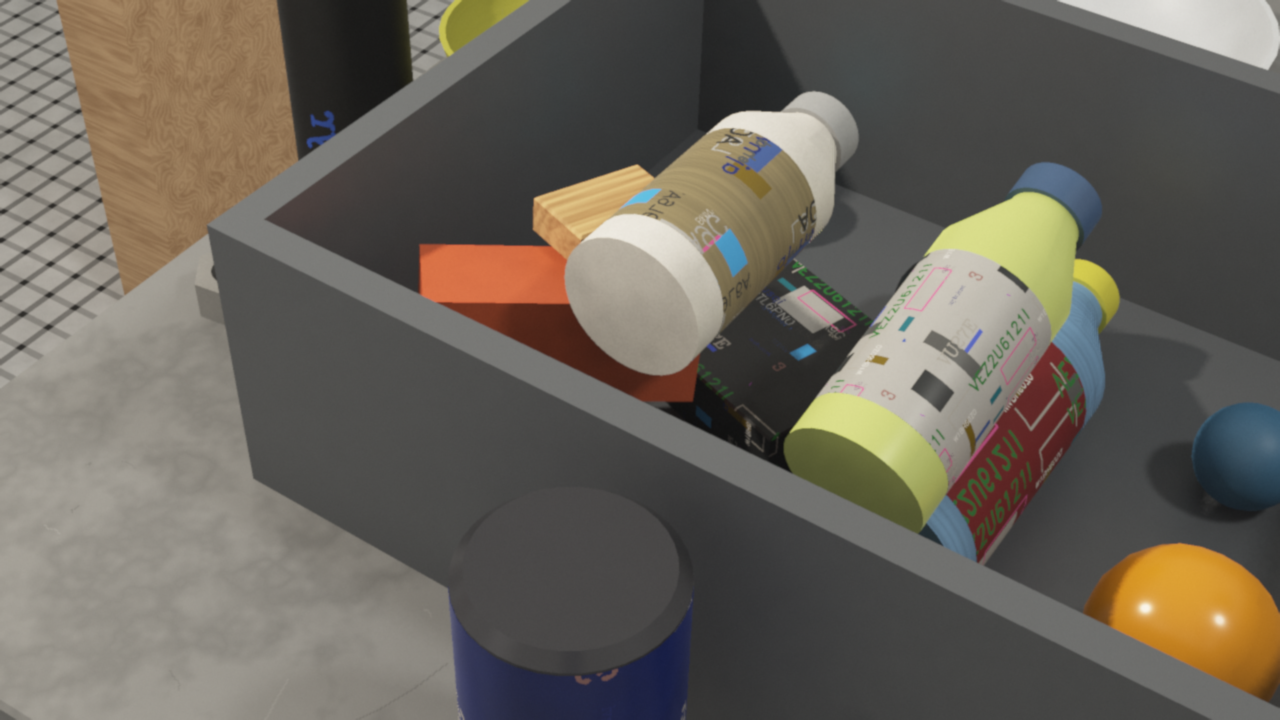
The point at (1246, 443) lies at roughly 62.9 cm from the camera.
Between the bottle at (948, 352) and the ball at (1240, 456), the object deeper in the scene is the ball.
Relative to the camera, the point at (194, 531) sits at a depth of 64.0 cm.
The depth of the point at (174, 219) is 202.1 cm.
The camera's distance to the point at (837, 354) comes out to 67.1 cm.
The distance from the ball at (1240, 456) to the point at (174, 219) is 159.3 cm.
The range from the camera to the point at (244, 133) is 207.1 cm.
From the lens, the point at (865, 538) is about 48.2 cm away.
